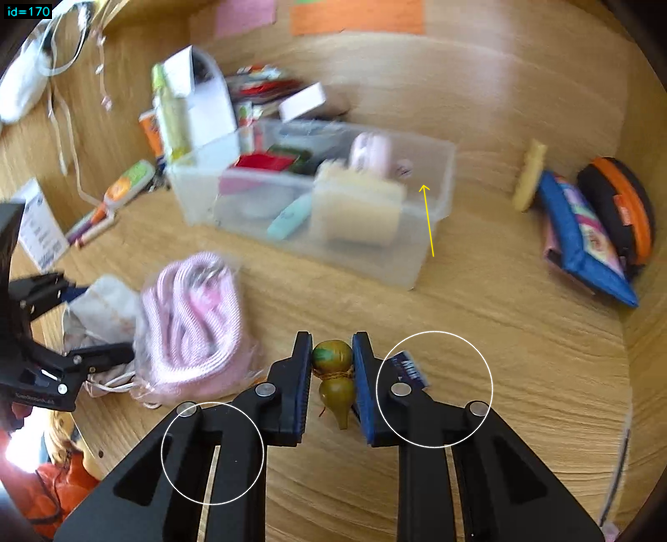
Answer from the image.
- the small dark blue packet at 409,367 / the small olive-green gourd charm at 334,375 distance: 0.053 meters
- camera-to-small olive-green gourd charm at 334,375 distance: 0.107 meters
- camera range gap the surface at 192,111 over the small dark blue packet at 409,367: 0.179 meters
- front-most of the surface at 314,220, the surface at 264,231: The surface at 314,220
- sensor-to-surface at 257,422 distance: 0.063 meters
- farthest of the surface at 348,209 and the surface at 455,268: The surface at 455,268
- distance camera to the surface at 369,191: 0.181 meters
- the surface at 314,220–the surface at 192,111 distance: 0.344 meters
